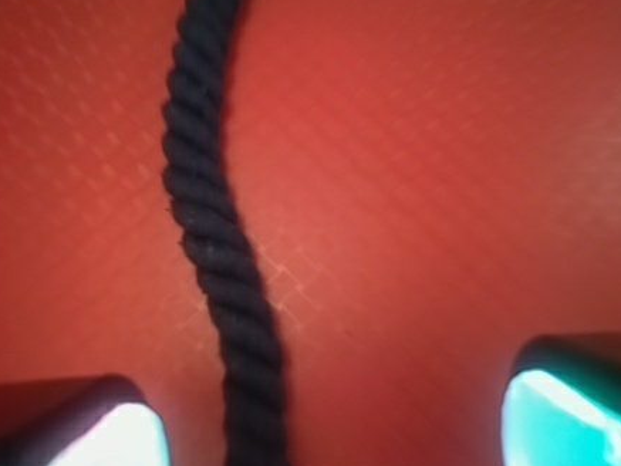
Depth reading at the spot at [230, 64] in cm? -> 15.6 centimetres
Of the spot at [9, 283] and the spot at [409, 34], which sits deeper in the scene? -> the spot at [409, 34]
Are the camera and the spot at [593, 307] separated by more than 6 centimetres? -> yep
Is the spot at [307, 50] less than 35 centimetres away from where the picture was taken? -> yep
